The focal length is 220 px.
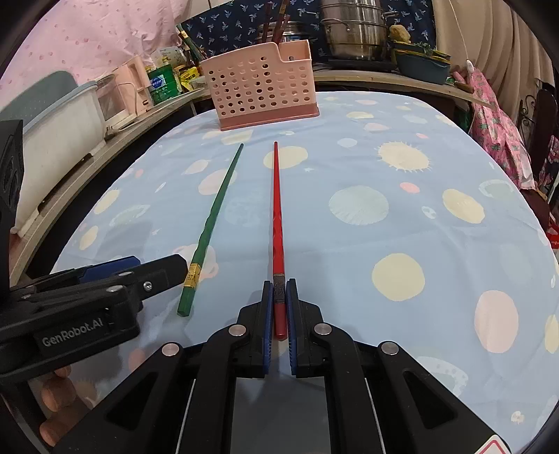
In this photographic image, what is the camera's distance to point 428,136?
0.237 metres

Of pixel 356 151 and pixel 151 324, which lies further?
pixel 356 151

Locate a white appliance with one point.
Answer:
(60, 129)

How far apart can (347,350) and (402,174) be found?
0.187 metres

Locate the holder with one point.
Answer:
[260,83]

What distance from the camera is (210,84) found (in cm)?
30.2

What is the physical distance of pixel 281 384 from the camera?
9.3cm

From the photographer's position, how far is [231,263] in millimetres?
154

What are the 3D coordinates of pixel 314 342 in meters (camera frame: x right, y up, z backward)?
(0.012, -0.040, -0.073)

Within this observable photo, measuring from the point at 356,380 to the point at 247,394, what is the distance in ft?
0.235

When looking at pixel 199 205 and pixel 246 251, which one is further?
pixel 199 205

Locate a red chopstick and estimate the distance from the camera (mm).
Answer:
(278, 216), 169 mm

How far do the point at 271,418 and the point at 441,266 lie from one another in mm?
139

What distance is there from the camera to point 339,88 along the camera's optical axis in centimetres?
57.1

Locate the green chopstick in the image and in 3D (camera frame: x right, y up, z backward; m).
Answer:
[212,216], at (-0.062, 0.017, -0.190)

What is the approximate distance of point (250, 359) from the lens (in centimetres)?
6.5

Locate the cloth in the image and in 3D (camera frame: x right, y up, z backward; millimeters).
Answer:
(401,223), at (93, 9, -148)

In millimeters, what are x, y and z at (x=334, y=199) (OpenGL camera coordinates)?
(45, 30, -180)

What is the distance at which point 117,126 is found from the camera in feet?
1.514

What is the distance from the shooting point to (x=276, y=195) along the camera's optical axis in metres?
0.190

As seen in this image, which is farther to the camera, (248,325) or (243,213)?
(243,213)

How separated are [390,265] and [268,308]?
8.5cm
